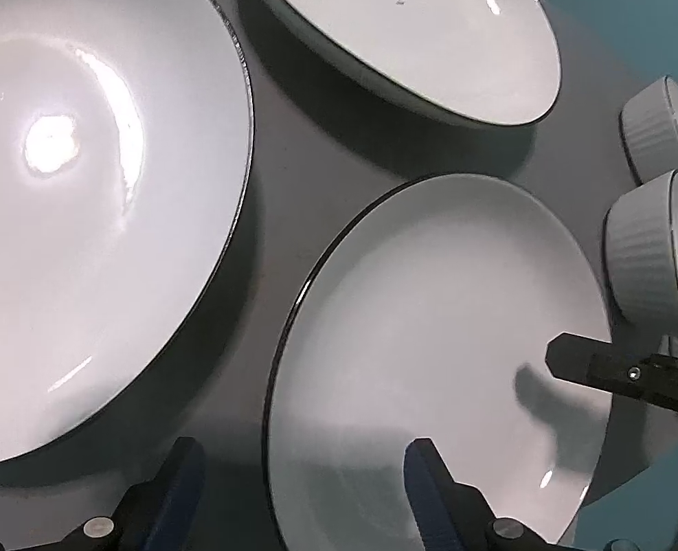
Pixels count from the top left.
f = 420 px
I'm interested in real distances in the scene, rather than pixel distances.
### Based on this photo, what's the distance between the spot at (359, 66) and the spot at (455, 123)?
The segment joining the spot at (359, 66) and the spot at (455, 123) has a length of 4.6 cm.

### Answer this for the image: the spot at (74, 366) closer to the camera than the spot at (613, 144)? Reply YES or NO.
YES

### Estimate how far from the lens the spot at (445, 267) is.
The range from the camera to the spot at (445, 267) is 15.3 cm.

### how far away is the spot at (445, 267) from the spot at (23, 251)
The spot at (23, 251) and the spot at (445, 267) sit about 14.3 cm from each other.

